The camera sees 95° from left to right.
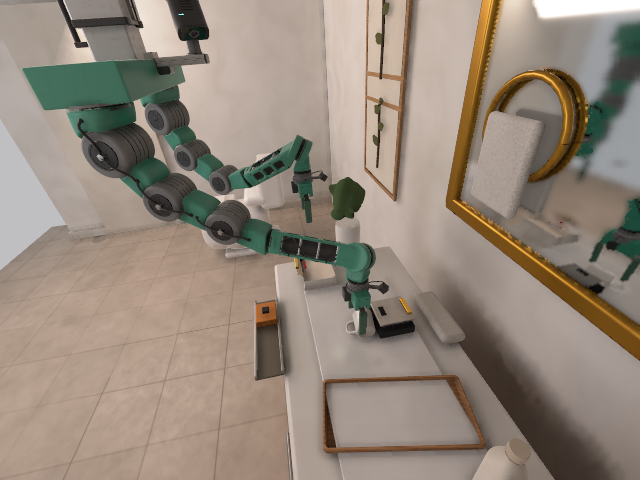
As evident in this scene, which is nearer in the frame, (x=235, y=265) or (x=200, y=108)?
(x=235, y=265)

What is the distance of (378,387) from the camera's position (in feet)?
2.670

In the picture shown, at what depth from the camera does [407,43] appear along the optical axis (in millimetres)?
1300

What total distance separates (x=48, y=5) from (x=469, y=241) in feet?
11.597

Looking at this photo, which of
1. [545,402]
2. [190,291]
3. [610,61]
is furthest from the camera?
[190,291]

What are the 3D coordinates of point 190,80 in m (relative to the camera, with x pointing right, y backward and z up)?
(-1.247, -2.812, 1.536)

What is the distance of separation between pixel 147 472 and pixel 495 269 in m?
1.794

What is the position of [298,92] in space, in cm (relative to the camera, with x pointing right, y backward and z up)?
(-22.4, -303.9, 153.6)

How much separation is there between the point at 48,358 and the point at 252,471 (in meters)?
1.680

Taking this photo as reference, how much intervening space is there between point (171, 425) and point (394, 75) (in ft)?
7.109

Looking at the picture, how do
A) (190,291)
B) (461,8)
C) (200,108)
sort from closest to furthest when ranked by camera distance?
(461,8) → (190,291) → (200,108)

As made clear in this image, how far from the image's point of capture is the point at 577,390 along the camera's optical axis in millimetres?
769

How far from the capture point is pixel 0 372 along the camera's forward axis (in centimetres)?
192.5

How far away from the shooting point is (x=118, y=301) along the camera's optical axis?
2.427 m

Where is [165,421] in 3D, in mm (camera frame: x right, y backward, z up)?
(-841, -1589, -988)

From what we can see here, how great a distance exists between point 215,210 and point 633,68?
0.918 m

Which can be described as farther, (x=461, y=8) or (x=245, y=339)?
(x=245, y=339)

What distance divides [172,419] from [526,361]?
5.626ft

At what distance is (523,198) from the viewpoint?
0.813 meters

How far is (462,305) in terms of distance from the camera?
1.234 metres

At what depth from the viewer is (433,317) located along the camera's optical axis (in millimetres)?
975

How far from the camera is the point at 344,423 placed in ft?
2.434

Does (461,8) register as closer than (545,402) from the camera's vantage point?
No
